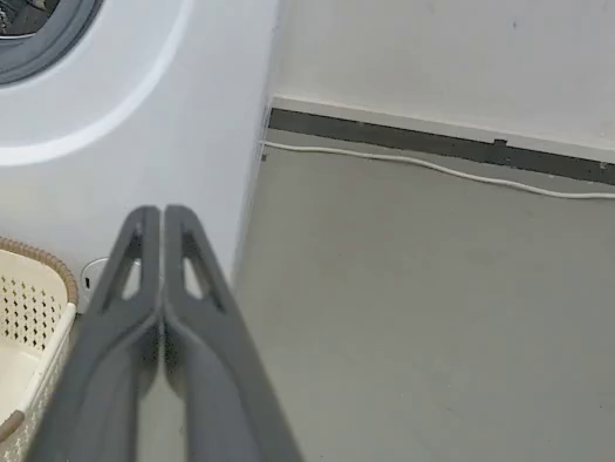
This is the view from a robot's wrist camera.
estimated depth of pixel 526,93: 103.3 cm
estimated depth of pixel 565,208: 107.0 cm
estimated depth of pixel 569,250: 98.6 cm
